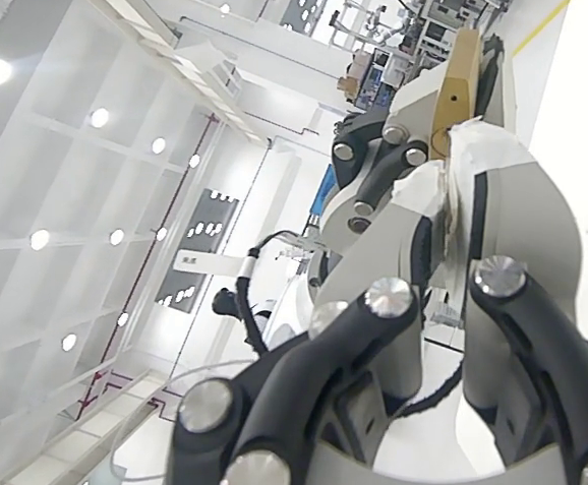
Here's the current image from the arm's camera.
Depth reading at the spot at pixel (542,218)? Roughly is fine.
9 centimetres
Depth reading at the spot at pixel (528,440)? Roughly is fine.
8 centimetres
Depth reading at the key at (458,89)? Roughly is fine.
14 centimetres
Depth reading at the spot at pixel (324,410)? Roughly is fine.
8 centimetres
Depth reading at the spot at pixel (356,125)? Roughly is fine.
20 centimetres
